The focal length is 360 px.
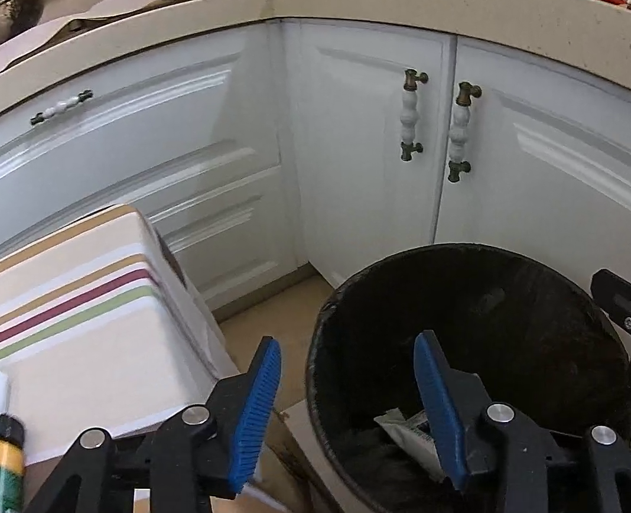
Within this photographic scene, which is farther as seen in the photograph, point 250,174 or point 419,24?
point 250,174

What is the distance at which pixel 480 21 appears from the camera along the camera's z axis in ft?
0.832

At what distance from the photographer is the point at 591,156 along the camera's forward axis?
246mm

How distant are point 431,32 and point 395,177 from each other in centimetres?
22.4

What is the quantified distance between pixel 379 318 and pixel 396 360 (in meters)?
0.077

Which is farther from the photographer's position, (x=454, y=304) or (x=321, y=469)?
(x=321, y=469)

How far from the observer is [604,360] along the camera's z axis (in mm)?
236

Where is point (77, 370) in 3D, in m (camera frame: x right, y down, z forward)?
(-0.148, 0.069, 0.181)

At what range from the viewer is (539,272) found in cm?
30.3

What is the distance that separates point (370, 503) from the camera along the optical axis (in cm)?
17.6

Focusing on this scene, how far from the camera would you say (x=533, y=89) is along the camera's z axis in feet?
0.878

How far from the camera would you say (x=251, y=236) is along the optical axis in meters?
0.840

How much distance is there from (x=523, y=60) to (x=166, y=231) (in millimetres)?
686

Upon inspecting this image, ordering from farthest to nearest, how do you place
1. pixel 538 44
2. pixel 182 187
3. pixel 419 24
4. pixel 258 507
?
pixel 182 187 > pixel 419 24 > pixel 538 44 > pixel 258 507

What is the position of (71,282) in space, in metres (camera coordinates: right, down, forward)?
(-0.197, 0.020, 0.243)

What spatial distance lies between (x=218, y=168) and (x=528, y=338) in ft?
2.037

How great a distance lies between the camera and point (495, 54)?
0.933 feet
